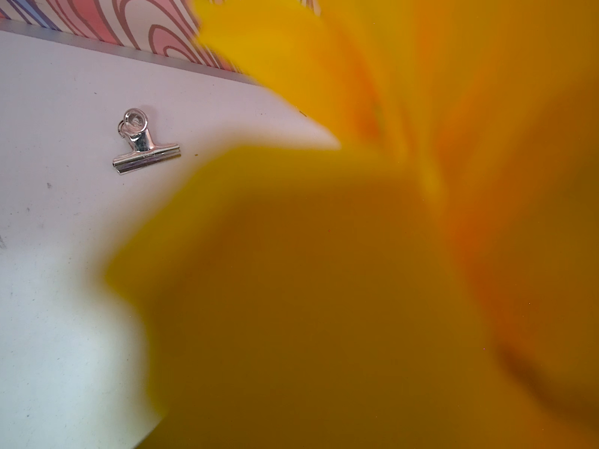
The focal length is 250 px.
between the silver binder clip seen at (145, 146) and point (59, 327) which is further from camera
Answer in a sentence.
Measured from the camera, the farther of the silver binder clip seen at (145, 146) and point (59, 327) is the silver binder clip seen at (145, 146).
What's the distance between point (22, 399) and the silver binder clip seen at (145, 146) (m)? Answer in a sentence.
As the crow flies, point (22, 399) to the silver binder clip seen at (145, 146) is 0.222 meters.
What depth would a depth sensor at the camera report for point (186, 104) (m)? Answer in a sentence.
The depth at point (186, 104) is 0.337 meters.
